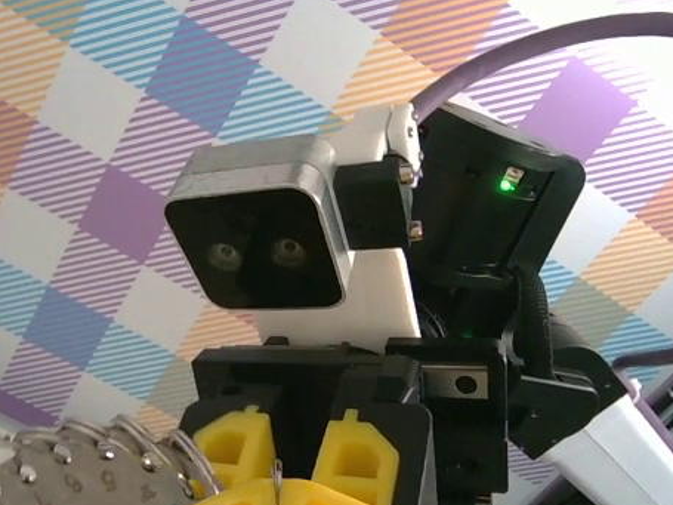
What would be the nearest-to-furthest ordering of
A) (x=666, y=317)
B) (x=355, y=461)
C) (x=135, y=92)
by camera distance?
(x=355, y=461) → (x=135, y=92) → (x=666, y=317)

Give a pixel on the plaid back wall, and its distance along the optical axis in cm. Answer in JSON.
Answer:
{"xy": [31, 114], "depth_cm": 60.3}

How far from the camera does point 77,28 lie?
577 millimetres

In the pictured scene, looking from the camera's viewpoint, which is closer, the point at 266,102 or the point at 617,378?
the point at 617,378

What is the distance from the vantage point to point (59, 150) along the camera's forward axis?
0.62 metres

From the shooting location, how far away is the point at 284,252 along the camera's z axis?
150mm

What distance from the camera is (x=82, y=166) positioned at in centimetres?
62.6

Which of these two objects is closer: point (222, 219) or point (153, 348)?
point (222, 219)

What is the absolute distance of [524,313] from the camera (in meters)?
0.25

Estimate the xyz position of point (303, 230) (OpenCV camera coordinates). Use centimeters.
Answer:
(-0.8, -0.5, 14.3)

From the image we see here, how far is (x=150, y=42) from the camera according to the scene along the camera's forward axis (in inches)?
23.10

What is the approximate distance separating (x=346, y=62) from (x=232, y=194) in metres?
0.50

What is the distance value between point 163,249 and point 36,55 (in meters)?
0.24

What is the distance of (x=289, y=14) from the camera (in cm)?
58.7

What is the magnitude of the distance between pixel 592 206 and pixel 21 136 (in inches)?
25.02

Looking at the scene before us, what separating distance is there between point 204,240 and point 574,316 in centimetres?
66.8

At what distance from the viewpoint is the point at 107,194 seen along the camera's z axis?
63.9cm

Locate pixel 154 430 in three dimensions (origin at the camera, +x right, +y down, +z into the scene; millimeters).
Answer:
(-246, 240, 752)
